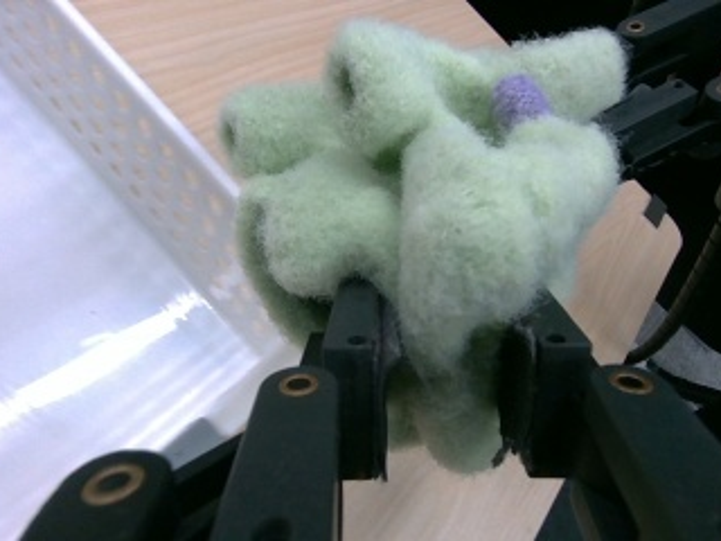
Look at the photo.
What distance separates the surface at (237, 379) from the camera? Reply in plain English.
Relative to the camera, the surface at (237, 379) sits at a depth of 24.8 centimeters.
Is the camera more than 10 centimeters away from the surface at (52, 264)? Yes or no?
yes
Compute the norm of the vector from the surface at (352, 361) to the surface at (677, 366). Reply in plain English.
Measured in 3D, the distance from the surface at (352, 361) to the surface at (677, 366) is 152.2 centimeters.
Check whether the distance from the camera to the surface at (12, 235) is below 10 centimeters. Yes or no?
no
Less than 10 centimeters from the camera: is that where the surface at (352, 361) is? Yes or no?
yes
Please compare the surface at (456, 418) and the surface at (677, 366) and say which is nearer to the camera. Reply in plain English.
Of the two, the surface at (456, 418) and the surface at (677, 366), the one nearest the camera is the surface at (456, 418).
What's the camera's distance to the surface at (190, 472)? Reply in plain English.
From the lens, the surface at (190, 472) is about 6.7 centimeters away.
